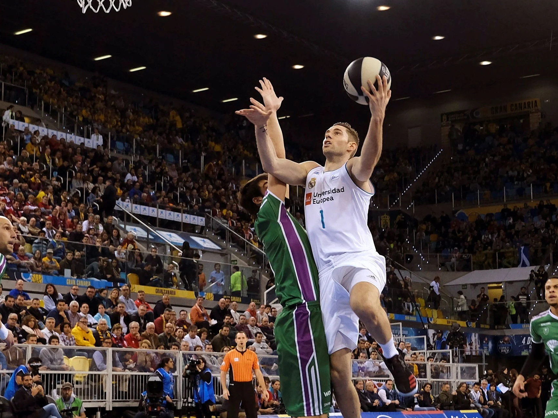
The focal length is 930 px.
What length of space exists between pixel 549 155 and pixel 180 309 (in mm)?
20514

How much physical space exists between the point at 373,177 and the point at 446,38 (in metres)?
10.5

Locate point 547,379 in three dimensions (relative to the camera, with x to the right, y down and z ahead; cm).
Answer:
(838, 532, 2851)

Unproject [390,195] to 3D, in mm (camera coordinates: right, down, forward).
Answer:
(4803, -581, 39845)

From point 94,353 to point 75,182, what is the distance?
1045 cm

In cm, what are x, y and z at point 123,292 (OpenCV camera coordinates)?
(-349, 189, 2092)

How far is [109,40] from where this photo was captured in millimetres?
31445

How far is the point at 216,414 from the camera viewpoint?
17.5 meters

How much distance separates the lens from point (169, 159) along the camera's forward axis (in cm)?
3225

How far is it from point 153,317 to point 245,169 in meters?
15.6

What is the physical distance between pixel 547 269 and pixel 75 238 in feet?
57.1

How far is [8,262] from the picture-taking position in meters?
19.7

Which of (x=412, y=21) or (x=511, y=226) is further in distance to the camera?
(x=511, y=226)

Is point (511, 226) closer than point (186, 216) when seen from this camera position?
No

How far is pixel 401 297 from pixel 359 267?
24.3 meters

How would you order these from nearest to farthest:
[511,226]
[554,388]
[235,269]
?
[554,388], [235,269], [511,226]

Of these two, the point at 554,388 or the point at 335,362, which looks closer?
the point at 335,362

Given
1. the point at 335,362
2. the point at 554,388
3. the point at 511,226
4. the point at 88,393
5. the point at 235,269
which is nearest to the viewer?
the point at 335,362

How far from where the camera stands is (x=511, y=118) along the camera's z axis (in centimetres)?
4042

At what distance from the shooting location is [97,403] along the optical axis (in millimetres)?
16792

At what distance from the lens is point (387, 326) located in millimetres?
5701

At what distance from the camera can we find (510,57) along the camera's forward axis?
34.9m

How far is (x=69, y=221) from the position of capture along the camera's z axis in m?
23.9
